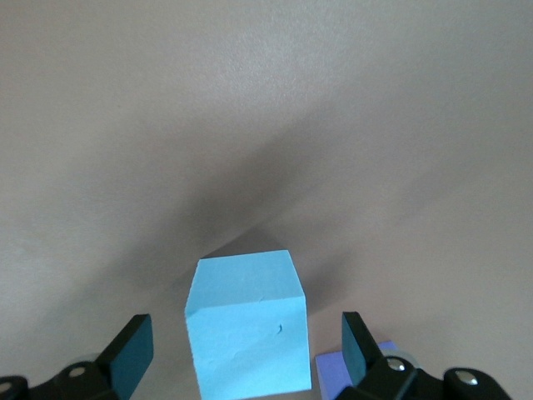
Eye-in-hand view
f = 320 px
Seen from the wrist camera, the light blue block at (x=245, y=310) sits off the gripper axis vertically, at 0.8 cm up.
